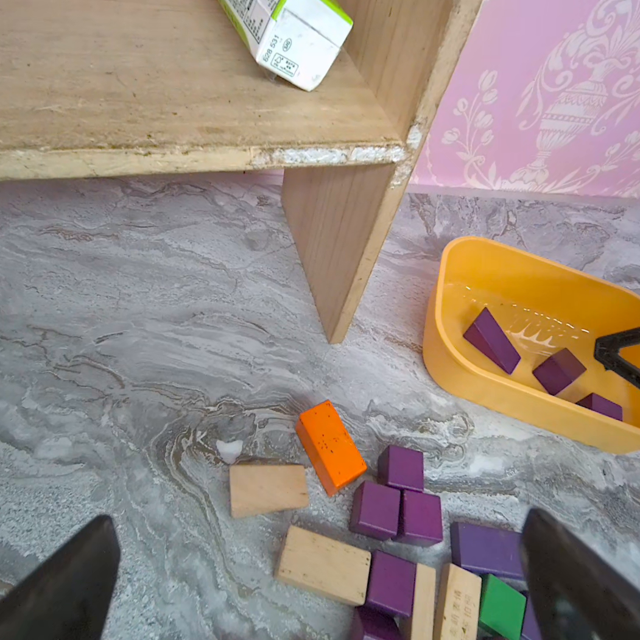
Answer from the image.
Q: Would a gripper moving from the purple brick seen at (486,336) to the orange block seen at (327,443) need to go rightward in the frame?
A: no
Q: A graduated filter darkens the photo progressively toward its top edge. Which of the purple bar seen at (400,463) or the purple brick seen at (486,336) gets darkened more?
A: the purple brick
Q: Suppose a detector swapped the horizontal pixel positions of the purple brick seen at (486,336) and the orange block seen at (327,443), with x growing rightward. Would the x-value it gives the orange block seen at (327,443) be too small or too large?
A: too large
